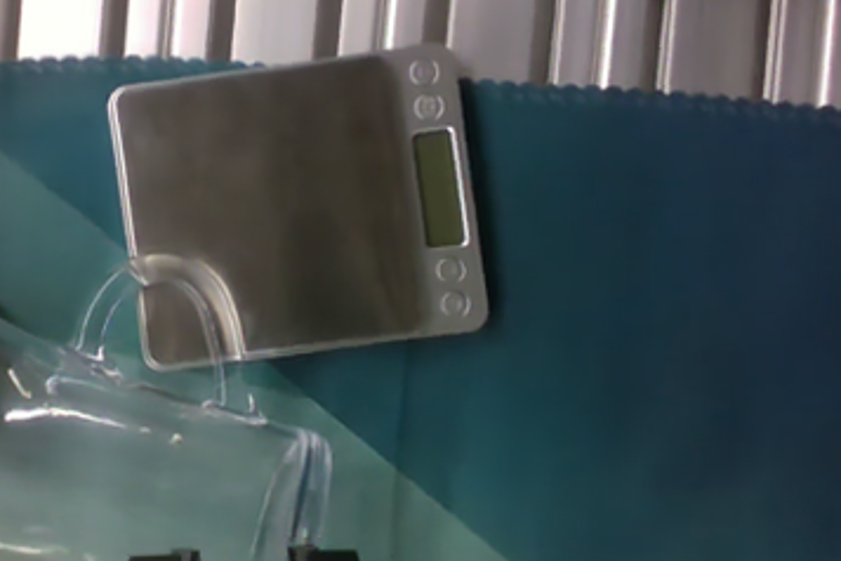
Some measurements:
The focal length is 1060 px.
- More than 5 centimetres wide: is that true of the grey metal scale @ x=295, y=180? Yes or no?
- yes
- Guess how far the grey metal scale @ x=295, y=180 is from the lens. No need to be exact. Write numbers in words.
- thirty-eight centimetres
